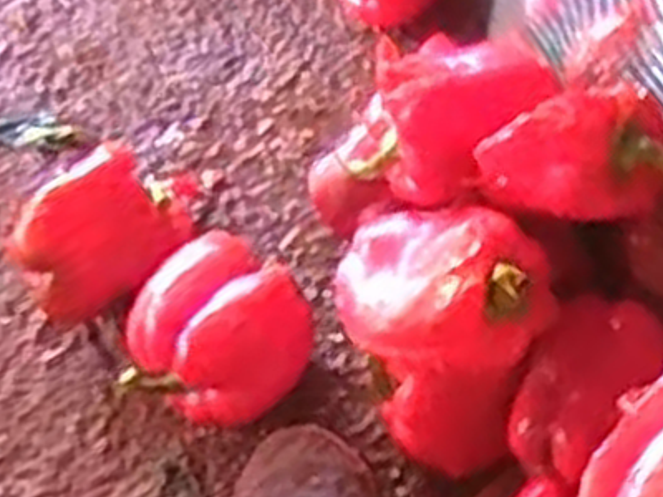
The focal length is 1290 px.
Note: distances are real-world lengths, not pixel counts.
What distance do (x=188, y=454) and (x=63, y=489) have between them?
0.07m

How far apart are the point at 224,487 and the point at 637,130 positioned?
32.3cm

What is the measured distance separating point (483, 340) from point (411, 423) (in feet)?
0.27

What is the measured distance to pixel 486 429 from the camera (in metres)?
0.74

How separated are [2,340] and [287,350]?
0.20m

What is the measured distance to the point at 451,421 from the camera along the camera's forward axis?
0.74m

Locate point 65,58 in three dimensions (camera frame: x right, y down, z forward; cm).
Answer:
(-18.2, -13.4, 93.8)

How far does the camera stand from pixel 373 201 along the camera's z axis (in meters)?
0.77

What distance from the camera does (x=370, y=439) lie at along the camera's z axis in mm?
791

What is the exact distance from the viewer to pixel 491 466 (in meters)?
0.75

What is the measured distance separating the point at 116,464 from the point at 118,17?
12.97 inches

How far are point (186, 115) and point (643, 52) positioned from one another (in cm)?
33.1

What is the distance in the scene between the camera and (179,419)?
813 millimetres

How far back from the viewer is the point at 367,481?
29.07 inches

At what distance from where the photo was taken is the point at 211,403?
0.74 meters

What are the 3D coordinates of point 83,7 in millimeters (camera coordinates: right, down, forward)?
(-174, -174, 955)

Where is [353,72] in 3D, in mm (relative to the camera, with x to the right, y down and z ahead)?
(17, -124, 905)

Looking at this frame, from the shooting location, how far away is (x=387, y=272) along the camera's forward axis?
2.403ft
